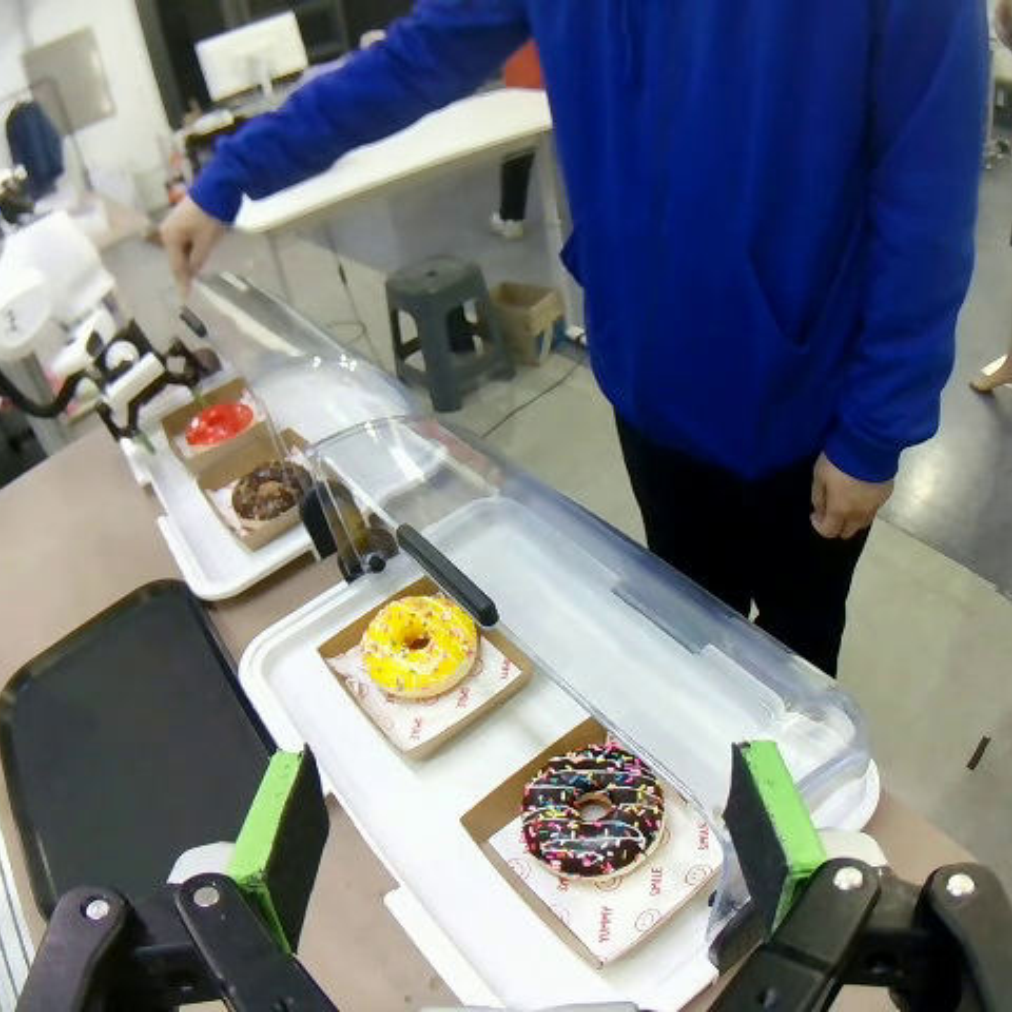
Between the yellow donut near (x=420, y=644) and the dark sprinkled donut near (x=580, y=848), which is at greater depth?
The yellow donut, I'd say.
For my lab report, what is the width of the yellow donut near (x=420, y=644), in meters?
0.095 meters
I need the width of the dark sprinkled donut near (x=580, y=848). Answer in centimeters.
That'd be about 9.0 centimeters.
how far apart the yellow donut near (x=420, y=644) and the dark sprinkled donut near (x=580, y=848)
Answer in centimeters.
22.9 centimeters or so.
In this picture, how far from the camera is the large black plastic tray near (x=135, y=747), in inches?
Roughly 22.9 inches from the viewpoint.
